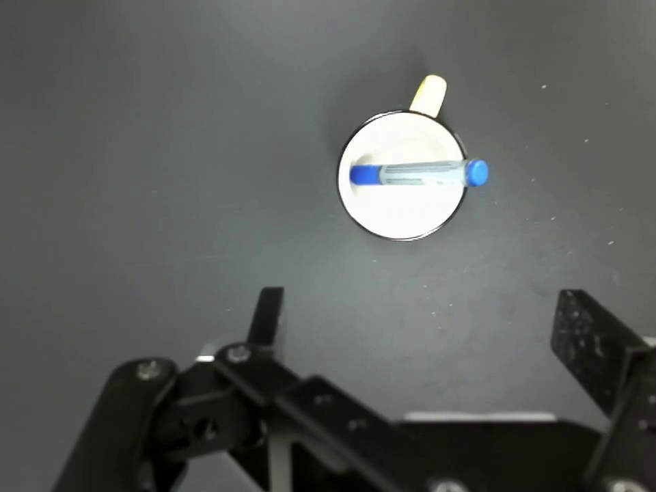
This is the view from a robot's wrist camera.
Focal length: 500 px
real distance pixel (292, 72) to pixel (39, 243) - 11.4 in
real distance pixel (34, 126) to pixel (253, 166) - 8.0 in
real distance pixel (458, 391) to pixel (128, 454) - 17.5 in
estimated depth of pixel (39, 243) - 19.0 in
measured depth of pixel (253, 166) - 17.9 in
